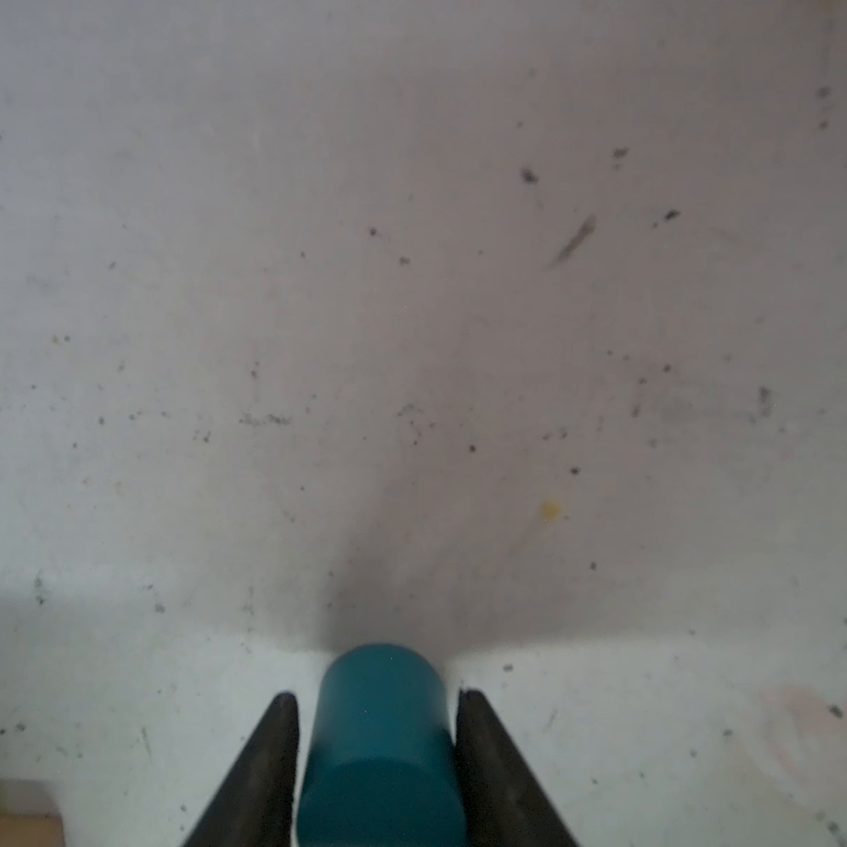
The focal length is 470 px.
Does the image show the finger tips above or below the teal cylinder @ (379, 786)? Above.
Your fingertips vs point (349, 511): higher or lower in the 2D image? Lower.
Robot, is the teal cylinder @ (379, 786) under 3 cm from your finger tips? Yes.
